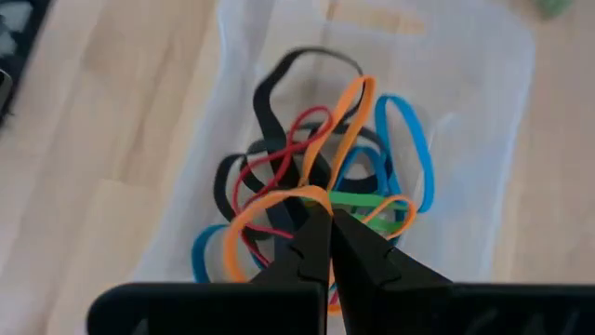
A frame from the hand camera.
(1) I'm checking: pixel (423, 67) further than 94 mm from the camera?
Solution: Yes
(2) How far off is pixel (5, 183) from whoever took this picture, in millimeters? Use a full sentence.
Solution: Pixel (5, 183) has a depth from the camera of 219 mm.
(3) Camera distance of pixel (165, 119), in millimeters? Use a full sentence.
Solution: The z-distance from the camera to pixel (165, 119) is 217 mm.
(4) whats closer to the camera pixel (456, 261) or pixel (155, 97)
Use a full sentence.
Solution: When pixel (456, 261) and pixel (155, 97) are compared by distance to the camera, the closer is pixel (456, 261).
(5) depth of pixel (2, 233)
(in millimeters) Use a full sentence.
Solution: Relative to the camera, pixel (2, 233) sits at a depth of 212 mm.
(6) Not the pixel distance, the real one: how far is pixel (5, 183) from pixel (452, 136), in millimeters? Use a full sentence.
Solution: The estimated distance from pixel (452, 136) to pixel (5, 183) is 318 mm.
